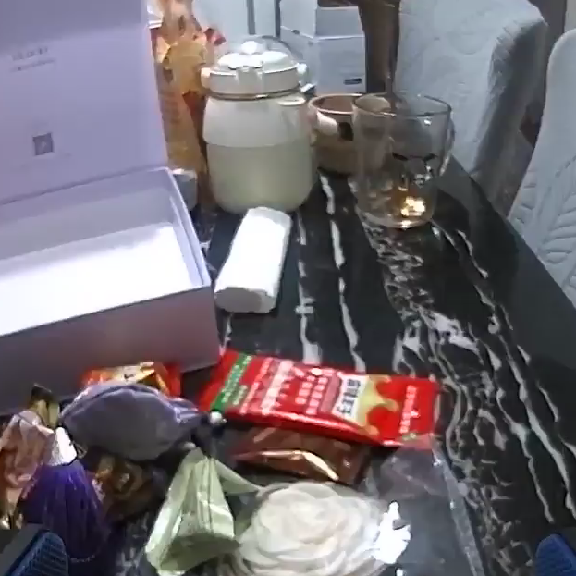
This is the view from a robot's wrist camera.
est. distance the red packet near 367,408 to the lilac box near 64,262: 31.3 centimetres
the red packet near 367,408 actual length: 13.5 centimetres
